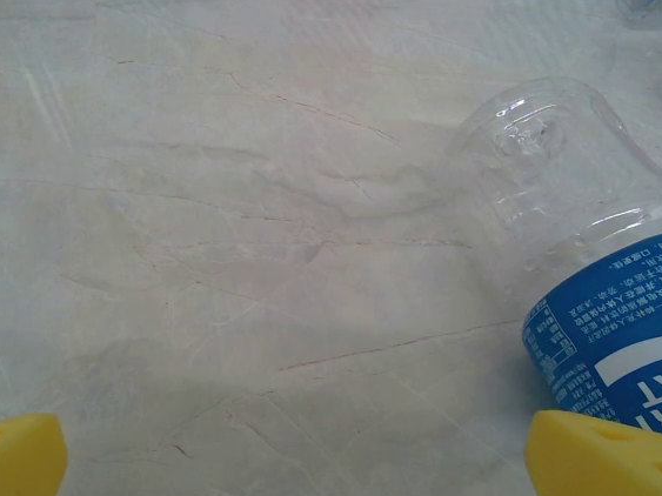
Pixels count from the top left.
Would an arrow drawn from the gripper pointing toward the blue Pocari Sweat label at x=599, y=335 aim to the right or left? Right
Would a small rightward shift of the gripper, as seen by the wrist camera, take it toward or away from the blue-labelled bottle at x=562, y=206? Toward
